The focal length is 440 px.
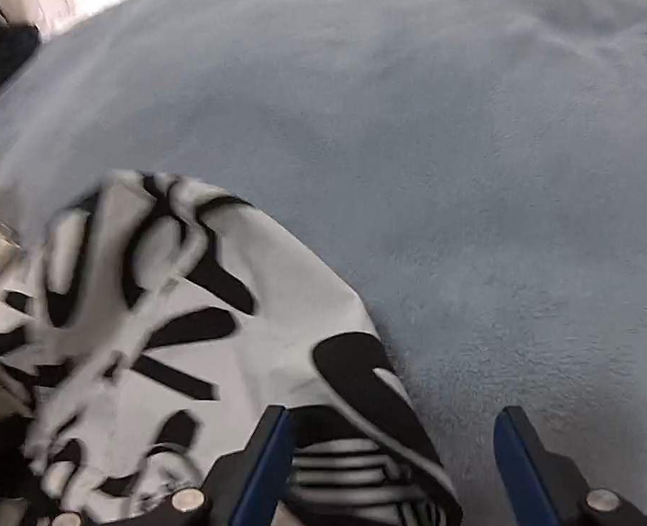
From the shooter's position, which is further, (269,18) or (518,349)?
(269,18)

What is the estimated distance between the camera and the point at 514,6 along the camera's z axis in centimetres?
28.6

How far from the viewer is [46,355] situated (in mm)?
175

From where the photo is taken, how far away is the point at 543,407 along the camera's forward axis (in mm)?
132

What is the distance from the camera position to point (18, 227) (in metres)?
0.324

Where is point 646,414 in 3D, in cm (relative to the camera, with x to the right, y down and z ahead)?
(11.1, 5.1, 11.7)

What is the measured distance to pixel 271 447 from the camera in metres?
0.098

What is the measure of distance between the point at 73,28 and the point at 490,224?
1087 mm

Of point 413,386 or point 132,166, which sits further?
point 132,166

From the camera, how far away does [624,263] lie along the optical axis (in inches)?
5.93

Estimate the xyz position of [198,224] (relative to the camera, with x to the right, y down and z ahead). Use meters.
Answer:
(-0.051, -0.016, 0.175)

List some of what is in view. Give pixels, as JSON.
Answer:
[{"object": "patterned jacket", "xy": [178, 381]}]

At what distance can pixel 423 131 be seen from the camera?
0.742 ft

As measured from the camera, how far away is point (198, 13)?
0.480 metres

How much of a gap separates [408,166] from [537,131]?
0.071 metres

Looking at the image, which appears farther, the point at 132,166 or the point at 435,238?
the point at 132,166

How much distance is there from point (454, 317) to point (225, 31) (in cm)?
38.2

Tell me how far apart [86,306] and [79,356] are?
0.077 feet
